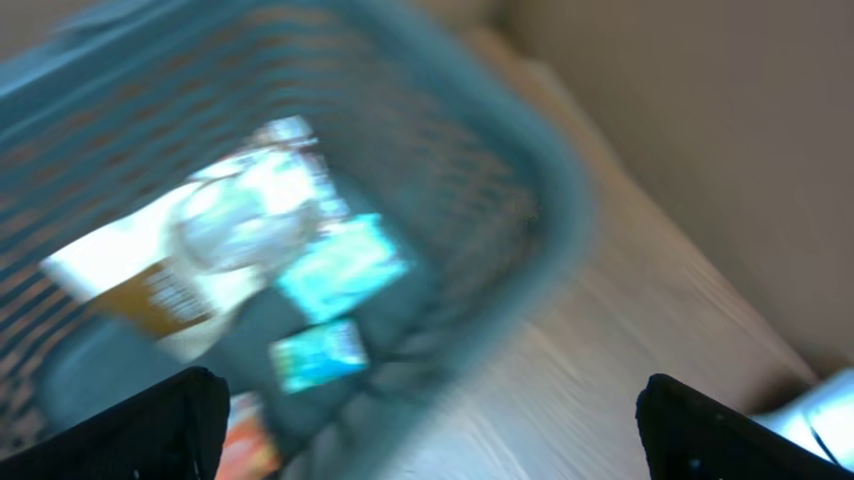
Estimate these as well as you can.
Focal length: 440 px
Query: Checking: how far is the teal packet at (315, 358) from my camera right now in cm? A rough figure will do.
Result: 41 cm.
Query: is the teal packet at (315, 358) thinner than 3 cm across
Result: No.
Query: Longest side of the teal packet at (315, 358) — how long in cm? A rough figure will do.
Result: 9 cm.
